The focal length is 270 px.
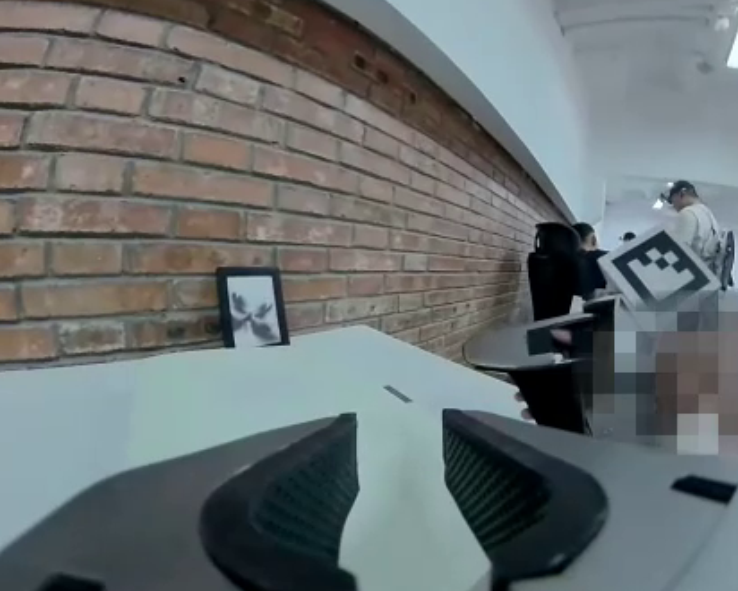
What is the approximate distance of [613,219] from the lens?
3.217 m

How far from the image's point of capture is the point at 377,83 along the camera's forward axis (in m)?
0.539

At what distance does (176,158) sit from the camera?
343mm

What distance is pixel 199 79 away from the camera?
1.060 feet

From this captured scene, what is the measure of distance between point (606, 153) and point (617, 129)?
0.310 m

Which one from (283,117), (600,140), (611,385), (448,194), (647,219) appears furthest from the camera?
(647,219)

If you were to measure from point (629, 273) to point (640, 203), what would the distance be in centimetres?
507.1

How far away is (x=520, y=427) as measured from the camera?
0.077 m

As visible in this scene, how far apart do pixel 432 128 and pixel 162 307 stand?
79.7 centimetres

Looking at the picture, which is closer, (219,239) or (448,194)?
(219,239)

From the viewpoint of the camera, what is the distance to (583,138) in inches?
75.69

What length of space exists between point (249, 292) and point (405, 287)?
441 mm

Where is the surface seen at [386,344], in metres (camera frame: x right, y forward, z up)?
(0.034, 0.556, -0.103)

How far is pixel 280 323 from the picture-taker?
18.84 inches

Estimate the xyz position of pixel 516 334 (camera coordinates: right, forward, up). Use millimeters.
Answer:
(112, 189, -31)

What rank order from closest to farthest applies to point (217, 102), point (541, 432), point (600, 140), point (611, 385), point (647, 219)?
1. point (541, 432)
2. point (611, 385)
3. point (217, 102)
4. point (600, 140)
5. point (647, 219)

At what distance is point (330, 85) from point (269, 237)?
0.344 metres

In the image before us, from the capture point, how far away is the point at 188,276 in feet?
1.313

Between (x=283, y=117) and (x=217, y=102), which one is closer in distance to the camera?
(x=217, y=102)

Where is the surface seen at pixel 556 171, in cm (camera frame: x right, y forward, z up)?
(108.7, 126.2, 72.3)

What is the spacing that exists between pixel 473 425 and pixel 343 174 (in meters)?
0.563

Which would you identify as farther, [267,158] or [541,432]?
[267,158]

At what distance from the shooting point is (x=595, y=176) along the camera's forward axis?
91.07 inches
